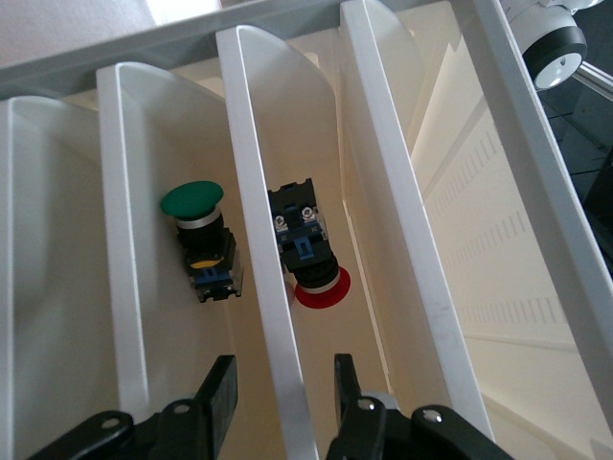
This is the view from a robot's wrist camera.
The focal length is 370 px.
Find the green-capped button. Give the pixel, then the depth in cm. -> x=199, y=235, 23 centimetres
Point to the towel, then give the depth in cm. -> Towel not found
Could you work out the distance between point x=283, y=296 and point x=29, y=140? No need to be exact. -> 18 centimetres
